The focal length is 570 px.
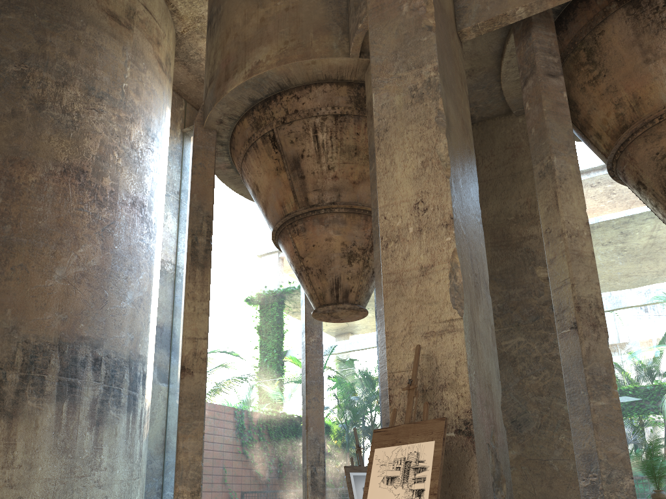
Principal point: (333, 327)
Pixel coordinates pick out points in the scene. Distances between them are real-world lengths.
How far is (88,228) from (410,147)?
6.63 metres

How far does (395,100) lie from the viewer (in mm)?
5000

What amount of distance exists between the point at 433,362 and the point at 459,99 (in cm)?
278

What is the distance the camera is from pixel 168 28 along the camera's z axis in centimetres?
1253

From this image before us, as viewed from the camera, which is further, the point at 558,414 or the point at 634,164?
the point at 558,414

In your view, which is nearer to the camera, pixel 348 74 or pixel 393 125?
pixel 393 125

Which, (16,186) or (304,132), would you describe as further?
(16,186)

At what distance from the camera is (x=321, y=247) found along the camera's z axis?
7.89 meters

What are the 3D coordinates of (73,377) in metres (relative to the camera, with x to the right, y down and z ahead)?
(-3.97, 0.78, 8.75)

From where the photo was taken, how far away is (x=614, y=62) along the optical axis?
245 inches

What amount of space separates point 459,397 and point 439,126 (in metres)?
2.27

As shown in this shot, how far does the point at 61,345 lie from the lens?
8718 mm

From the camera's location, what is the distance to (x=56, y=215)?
9128mm

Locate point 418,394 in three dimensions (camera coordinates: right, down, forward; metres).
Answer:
(0.58, 0.46, 3.89)

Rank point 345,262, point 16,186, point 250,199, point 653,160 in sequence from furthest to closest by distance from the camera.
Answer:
point 250,199 > point 16,186 > point 345,262 > point 653,160

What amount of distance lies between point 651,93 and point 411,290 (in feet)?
12.6

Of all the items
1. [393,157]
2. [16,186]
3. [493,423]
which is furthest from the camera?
[16,186]

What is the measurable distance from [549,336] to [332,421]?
33.3 metres

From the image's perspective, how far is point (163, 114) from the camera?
12.0 m

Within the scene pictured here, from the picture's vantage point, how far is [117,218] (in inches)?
394

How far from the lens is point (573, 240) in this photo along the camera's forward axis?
5.43m

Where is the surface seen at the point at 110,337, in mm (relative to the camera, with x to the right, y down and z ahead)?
(-3678, 179, 9465)

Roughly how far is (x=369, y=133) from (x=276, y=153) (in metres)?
1.50
